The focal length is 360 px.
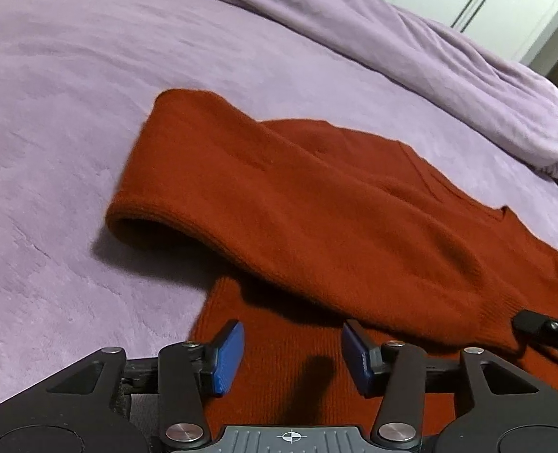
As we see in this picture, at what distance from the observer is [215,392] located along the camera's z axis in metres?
0.094

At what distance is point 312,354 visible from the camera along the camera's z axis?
0.520ft

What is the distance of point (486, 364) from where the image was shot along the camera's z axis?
0.082m

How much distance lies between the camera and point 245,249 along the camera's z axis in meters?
0.165

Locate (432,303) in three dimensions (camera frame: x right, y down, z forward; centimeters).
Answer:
(9.1, 4.5, 19.7)

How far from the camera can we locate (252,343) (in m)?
0.154

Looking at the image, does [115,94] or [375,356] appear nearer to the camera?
[375,356]

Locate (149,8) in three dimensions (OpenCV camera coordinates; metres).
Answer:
(-0.191, -0.322, 0.436)

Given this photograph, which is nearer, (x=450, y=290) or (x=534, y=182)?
(x=450, y=290)

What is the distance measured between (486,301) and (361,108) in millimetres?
319

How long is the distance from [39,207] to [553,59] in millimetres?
4298

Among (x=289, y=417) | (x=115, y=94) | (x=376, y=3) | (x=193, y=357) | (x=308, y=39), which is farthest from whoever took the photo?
(x=376, y=3)

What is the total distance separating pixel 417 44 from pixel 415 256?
2.413 feet

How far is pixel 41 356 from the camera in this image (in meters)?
0.121

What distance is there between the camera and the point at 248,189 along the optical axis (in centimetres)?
18.9

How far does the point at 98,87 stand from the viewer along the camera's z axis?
0.849ft

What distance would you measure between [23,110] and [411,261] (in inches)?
11.59

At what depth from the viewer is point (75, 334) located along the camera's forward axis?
13.5cm

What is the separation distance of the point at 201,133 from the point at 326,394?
164 millimetres

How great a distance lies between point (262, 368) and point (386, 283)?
90 millimetres

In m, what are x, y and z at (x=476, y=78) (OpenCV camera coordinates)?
(0.477, -0.368, 0.731)

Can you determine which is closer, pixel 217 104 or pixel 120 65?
pixel 217 104

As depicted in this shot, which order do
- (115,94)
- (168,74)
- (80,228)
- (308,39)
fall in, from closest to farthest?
1. (80,228)
2. (115,94)
3. (168,74)
4. (308,39)
